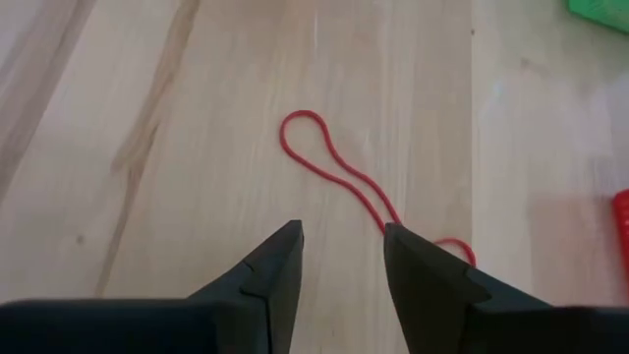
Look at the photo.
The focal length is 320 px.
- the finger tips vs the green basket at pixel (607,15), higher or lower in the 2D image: lower
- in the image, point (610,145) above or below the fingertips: above
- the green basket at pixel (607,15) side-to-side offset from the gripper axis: right by 24.7 centimetres
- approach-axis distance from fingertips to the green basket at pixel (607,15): 21.9 centimetres
